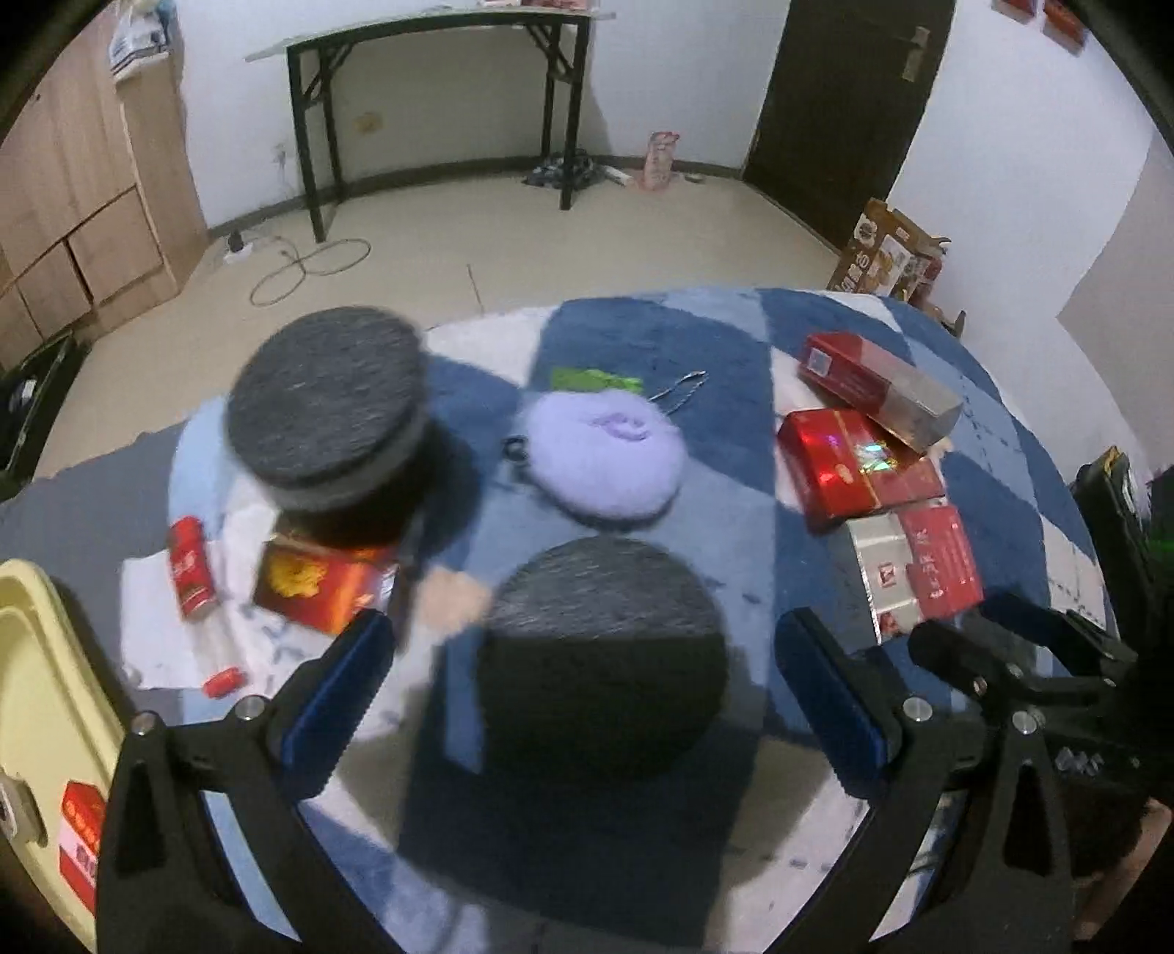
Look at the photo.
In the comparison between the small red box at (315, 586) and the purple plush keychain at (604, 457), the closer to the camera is the small red box.
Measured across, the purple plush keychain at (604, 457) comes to 0.064 metres.
